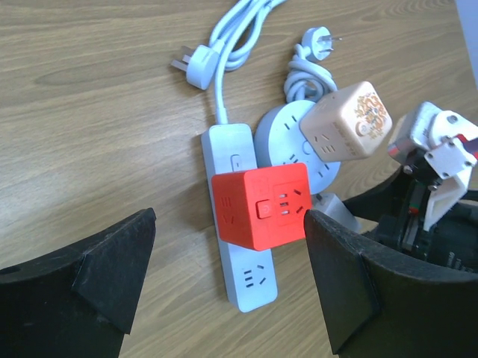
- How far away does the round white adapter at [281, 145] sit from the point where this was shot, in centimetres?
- It's roughly 29.0 centimetres from the lens.
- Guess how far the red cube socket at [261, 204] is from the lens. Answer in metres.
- I'd estimate 0.208 metres.
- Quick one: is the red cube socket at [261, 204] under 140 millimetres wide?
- Yes
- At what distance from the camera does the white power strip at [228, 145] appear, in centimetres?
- Estimated at 26.6 centimetres.
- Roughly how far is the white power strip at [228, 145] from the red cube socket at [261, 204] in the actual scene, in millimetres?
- Looks like 81 millimetres.
